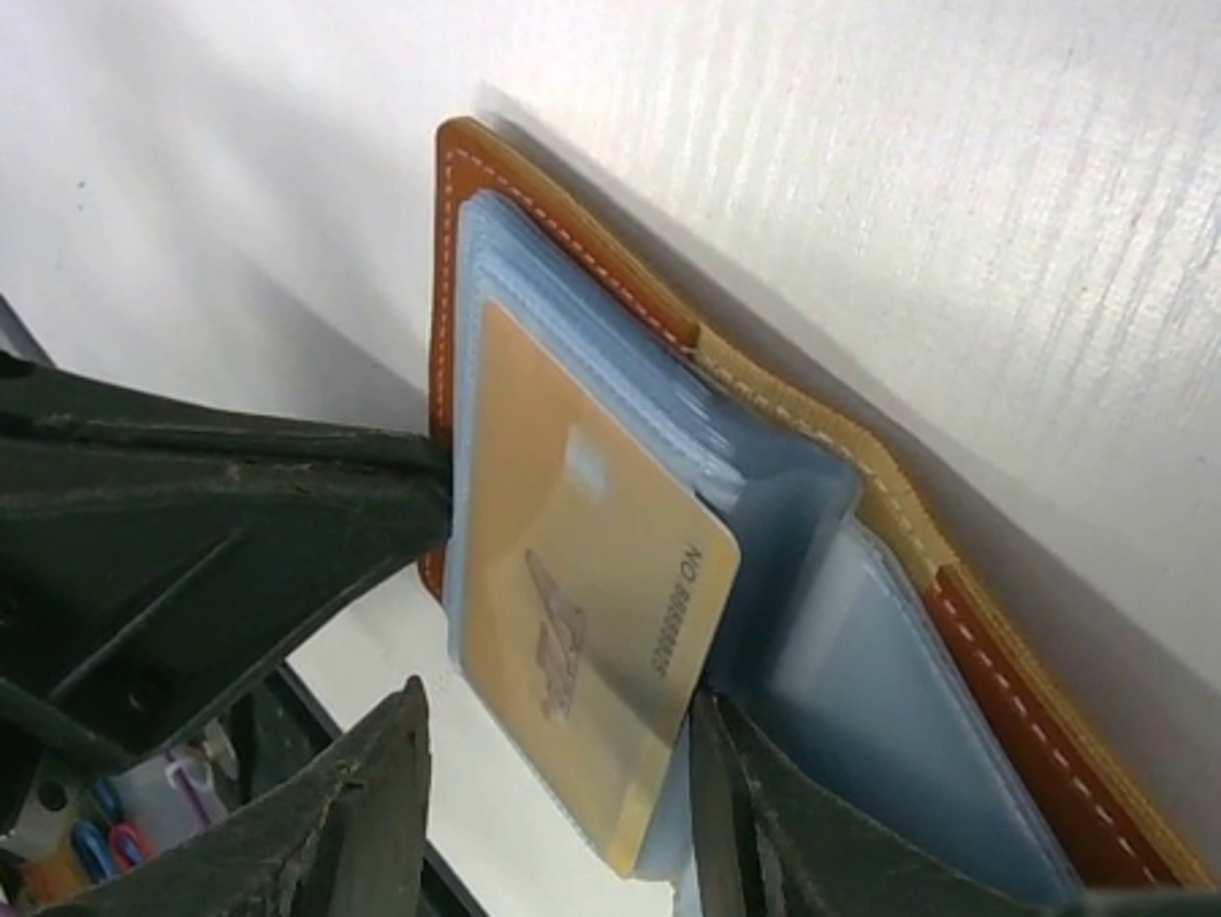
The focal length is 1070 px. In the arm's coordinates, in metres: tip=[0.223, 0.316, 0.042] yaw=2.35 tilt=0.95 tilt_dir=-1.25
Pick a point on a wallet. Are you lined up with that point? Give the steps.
Wallet: at (861, 647)
Going straight down, the gripper lands at: (613, 687)
Error right in the image ≈ 0.039 m
Error up in the image ≈ 0.026 m
Image right, in the arm's axes = (cos(yaw), sin(yaw)) = (cos(2.35), sin(2.35)) = (-0.703, 0.711)
Image up, in the arm's axes = (-sin(yaw), cos(yaw)) = (-0.711, -0.703)
Move = error right · image right + error up · image up = 0.039 · (-0.703, 0.711) + 0.026 · (-0.711, -0.703) = (-0.046, 0.009) m
New position = tip + move = (0.223, 0.316) + (-0.046, 0.009) = (0.177, 0.325) m
Distance to move = √((-0.046)² + 0.009²) = 0.047 m
Lined up (within 0.02 m)? 0.047 ≥ 0.02, so no
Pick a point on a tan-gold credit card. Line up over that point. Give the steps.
Tan-gold credit card: at (603, 568)
Going straight down, the gripper lands at: (613, 687)
Error right in the image ≈ -0.001 m
Error up in the image ≈ 0.019 m
Image right, in the arm's axes = (cos(yaw), sin(yaw)) = (cos(2.35), sin(2.35)) = (-0.703, 0.711)
Image up, in the arm's axes = (-sin(yaw), cos(yaw)) = (-0.711, -0.703)
Move = error right · image right + error up · image up = -0.001 · (-0.703, 0.711) + 0.019 · (-0.711, -0.703) = (-0.013, -0.014) m
New position = tip + move = (0.223, 0.316) + (-0.013, -0.014) = (0.210, 0.302) m
Distance to move = √((-0.013)² + (-0.014)²) = 0.019 m
Lined up before moving (within 0.02 m)? 0.019 < 0.02, so yes
